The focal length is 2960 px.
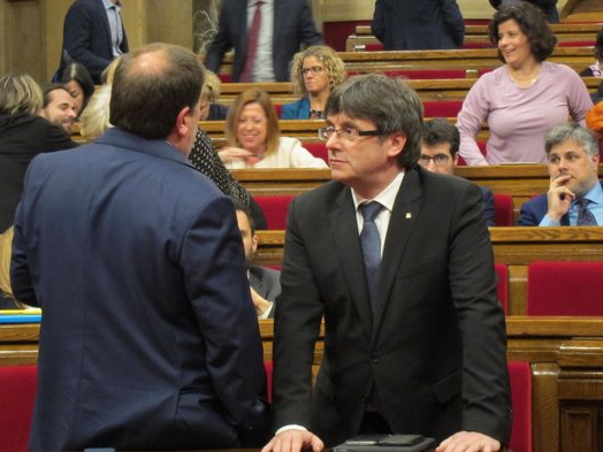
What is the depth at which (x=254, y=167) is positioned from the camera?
11157mm

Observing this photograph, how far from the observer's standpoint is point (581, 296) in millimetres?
7679

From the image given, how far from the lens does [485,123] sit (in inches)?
507

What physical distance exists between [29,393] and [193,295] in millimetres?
1689

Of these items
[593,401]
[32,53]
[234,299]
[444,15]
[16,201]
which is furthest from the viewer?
[32,53]

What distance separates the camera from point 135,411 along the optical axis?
4.86 meters

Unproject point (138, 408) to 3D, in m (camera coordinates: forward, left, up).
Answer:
(4.86, 0.27, -0.30)

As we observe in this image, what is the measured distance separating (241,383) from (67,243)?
0.39 metres

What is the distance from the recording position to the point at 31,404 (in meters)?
6.43

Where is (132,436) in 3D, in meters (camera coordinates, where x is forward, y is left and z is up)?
(4.89, 0.28, -0.35)

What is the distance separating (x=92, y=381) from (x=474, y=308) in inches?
26.5

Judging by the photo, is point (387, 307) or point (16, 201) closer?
point (387, 307)

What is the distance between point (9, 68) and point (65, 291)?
1647 cm

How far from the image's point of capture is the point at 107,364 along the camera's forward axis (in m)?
4.92

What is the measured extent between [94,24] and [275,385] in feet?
33.8

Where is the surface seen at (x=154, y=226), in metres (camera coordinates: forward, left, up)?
(4.87, 0.24, 0.00)

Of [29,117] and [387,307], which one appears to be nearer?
[387,307]

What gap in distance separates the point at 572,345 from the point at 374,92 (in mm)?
932

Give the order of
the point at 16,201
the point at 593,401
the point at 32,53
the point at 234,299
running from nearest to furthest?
the point at 234,299 < the point at 593,401 < the point at 16,201 < the point at 32,53

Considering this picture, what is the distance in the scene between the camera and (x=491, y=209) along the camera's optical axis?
9.80m

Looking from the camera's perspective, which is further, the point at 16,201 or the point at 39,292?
the point at 16,201

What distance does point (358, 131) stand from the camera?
5.31 m

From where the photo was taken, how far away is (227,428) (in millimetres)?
4958
